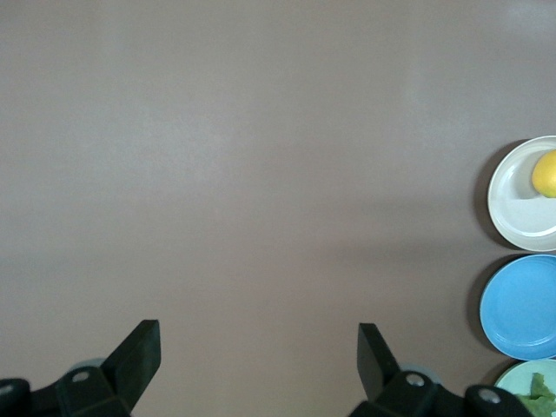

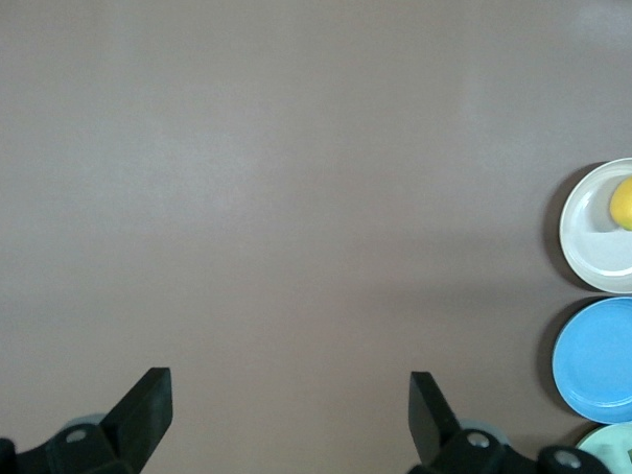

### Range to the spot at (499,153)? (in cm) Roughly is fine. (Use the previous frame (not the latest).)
57cm

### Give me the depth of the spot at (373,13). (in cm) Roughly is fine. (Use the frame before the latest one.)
54cm

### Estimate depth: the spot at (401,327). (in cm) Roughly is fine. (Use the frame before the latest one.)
60cm

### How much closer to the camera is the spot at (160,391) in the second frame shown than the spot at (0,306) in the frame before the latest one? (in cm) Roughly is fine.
46cm

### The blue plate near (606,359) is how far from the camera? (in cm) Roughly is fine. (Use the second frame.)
60cm

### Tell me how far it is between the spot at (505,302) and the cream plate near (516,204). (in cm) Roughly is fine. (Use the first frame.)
17cm

